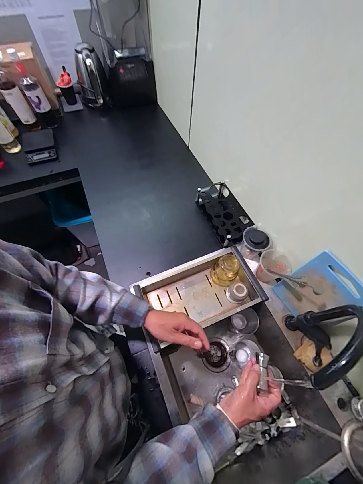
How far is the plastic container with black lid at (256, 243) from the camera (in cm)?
68.4
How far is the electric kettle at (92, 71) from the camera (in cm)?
104.0
